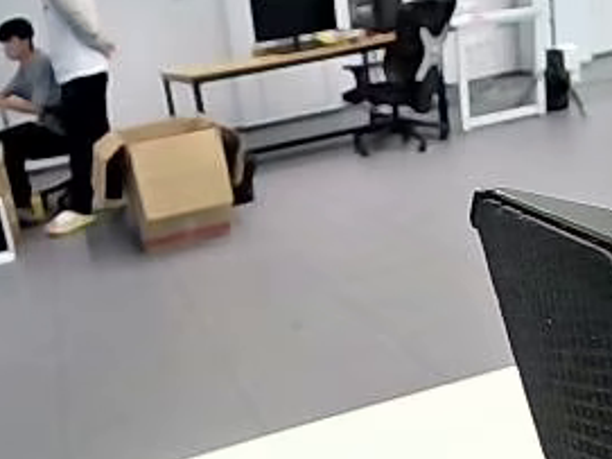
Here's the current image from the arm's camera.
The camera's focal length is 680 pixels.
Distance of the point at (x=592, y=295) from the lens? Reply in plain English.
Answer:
In this image, the depth of the point at (x=592, y=295) is roughly 79 mm.
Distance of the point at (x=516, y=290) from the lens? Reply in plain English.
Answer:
In this image, the depth of the point at (x=516, y=290) is roughly 98 mm.
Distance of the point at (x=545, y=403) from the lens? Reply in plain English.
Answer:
In this image, the depth of the point at (x=545, y=403) is roughly 91 mm.
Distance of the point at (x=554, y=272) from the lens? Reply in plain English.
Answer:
In this image, the depth of the point at (x=554, y=272) is roughly 86 mm.
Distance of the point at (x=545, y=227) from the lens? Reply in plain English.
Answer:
In this image, the depth of the point at (x=545, y=227) is roughly 88 mm.
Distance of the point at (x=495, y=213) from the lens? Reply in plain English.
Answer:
In this image, the depth of the point at (x=495, y=213) is roughly 102 mm.
